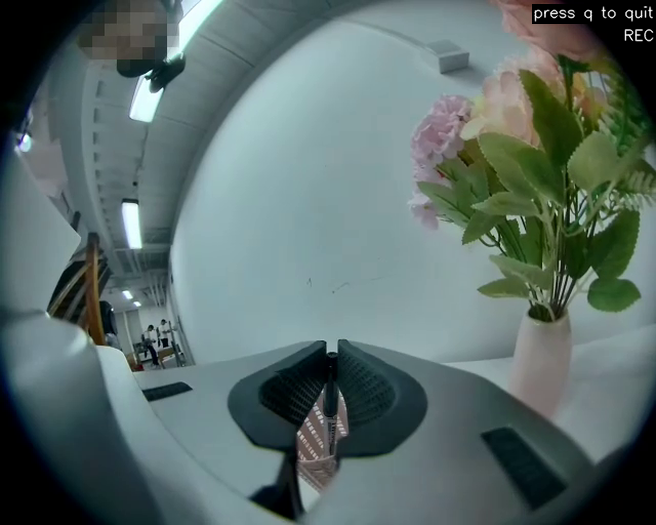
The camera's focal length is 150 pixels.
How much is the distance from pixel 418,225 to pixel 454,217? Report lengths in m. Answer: About 0.139m.
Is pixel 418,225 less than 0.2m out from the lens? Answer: No.
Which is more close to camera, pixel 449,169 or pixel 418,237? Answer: Pixel 449,169.
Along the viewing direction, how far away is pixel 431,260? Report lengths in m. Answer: About 0.235m.
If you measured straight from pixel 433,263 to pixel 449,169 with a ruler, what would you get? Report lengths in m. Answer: About 0.180m.
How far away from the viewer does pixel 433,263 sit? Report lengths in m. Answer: About 0.233m.
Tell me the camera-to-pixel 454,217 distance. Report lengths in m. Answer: About 0.113m.
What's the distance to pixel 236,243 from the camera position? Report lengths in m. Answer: About 0.565m.
